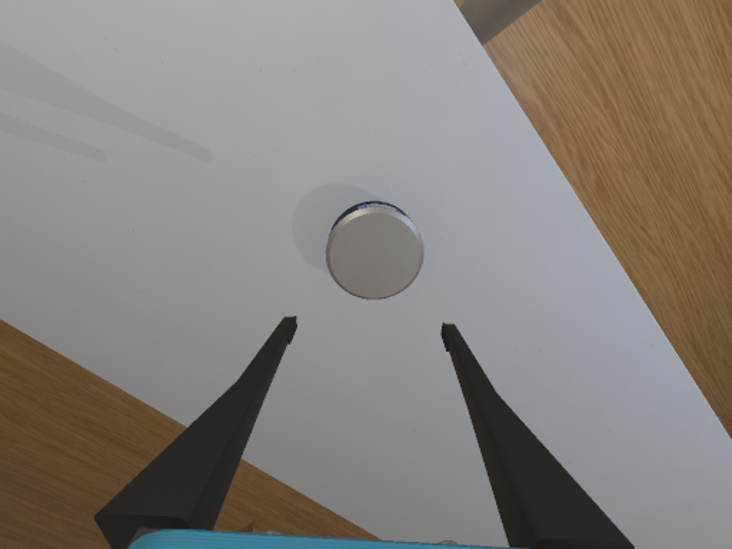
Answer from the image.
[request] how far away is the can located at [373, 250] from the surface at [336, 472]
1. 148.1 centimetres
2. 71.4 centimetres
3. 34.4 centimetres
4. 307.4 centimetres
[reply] 3
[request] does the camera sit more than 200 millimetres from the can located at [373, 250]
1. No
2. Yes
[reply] 2
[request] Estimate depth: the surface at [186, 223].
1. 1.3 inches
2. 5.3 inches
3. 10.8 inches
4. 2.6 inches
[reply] 3
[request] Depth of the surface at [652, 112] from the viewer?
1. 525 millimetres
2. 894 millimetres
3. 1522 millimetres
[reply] 2
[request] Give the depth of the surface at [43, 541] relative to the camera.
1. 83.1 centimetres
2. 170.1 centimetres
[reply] 2
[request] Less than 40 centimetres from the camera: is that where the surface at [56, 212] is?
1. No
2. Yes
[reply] 2
